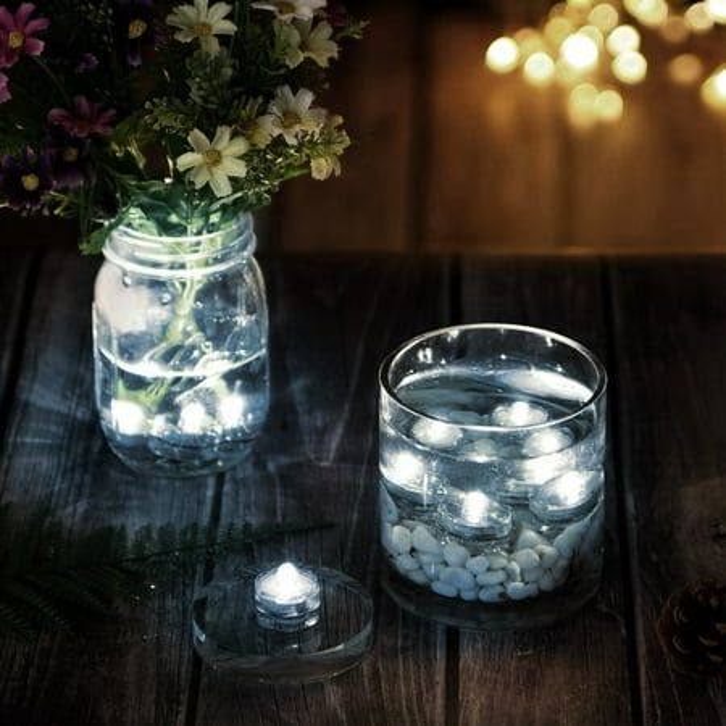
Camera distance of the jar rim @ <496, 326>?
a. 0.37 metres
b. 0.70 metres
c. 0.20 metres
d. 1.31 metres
d
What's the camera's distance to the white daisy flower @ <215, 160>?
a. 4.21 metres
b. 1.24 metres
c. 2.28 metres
b
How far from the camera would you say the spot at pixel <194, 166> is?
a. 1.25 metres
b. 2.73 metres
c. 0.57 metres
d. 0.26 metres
a
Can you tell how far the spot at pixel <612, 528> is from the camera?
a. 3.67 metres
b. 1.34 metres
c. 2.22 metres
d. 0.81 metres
b
